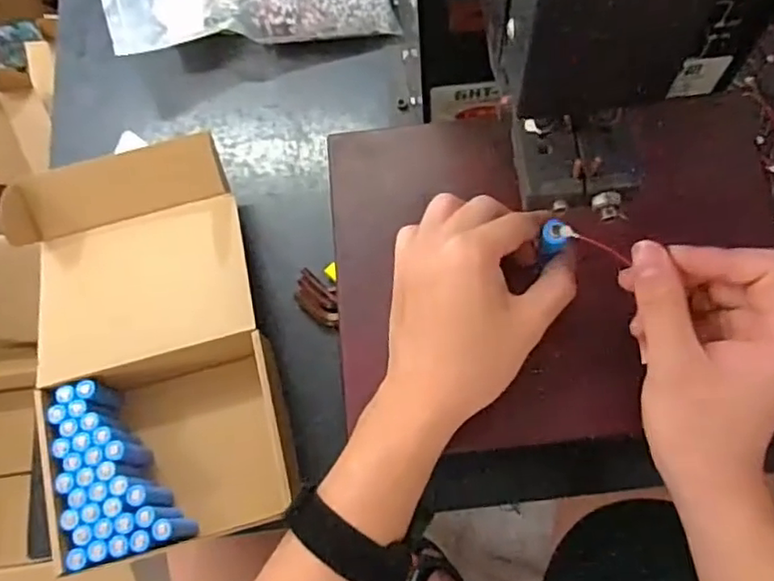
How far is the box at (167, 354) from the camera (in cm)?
49.0
